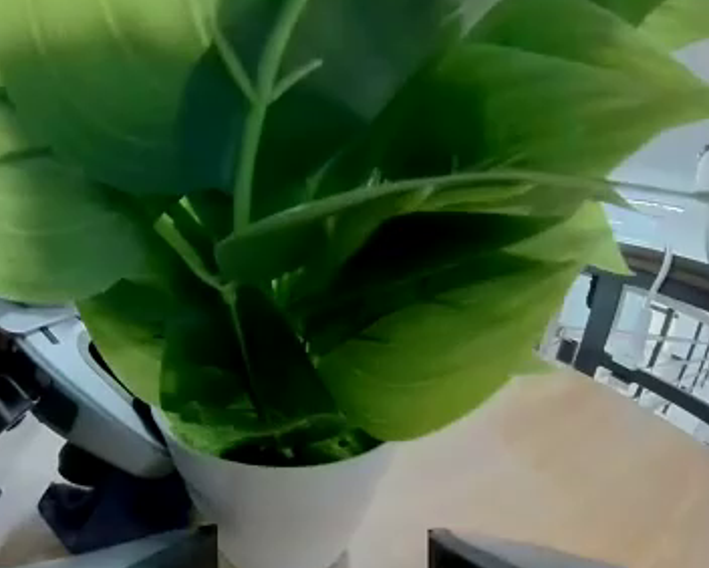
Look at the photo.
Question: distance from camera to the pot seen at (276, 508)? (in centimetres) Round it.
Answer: Roughly 9 centimetres.

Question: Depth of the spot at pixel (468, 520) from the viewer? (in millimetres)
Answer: Roughly 180 millimetres.

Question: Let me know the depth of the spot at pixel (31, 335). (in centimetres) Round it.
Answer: Roughly 10 centimetres.

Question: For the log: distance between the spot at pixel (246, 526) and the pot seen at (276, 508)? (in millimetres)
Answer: Roughly 23 millimetres.

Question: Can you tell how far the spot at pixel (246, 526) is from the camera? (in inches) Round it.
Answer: Roughly 4 inches.

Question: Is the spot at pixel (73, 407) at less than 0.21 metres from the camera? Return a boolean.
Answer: True

